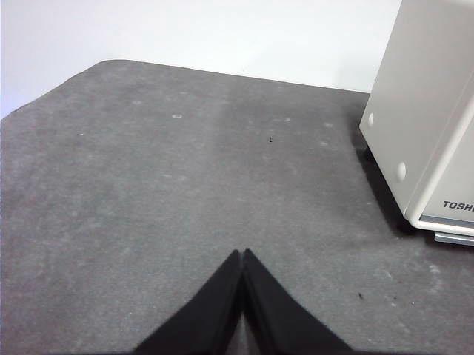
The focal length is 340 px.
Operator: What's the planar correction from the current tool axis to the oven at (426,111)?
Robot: It's 15.9 centimeters to the right and 2.2 centimeters up in the gripper's frame.
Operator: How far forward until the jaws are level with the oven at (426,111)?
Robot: 19.2 centimeters more.
